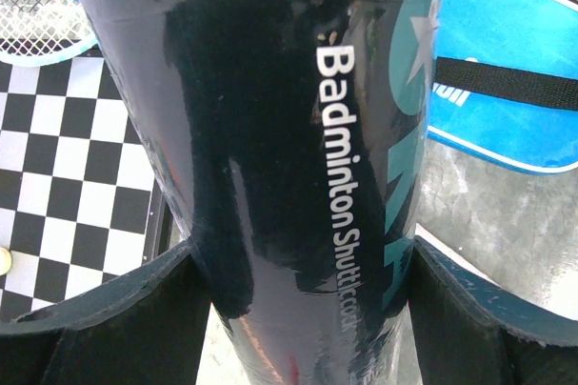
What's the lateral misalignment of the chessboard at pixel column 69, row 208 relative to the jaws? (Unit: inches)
left 8.6 inches
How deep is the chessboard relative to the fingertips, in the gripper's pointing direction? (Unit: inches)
roughly 5.1 inches
